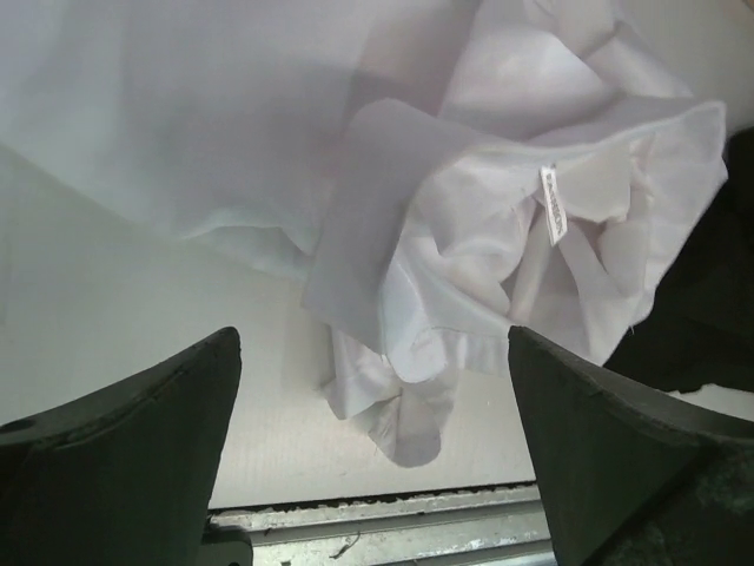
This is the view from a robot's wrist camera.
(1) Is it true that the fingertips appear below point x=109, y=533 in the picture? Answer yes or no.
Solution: No
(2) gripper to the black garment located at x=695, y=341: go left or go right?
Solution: Right
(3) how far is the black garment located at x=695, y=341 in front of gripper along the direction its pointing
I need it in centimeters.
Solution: About 10.3 cm
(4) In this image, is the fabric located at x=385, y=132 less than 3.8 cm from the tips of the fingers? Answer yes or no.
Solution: No
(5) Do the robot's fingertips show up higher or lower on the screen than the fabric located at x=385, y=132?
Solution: Lower
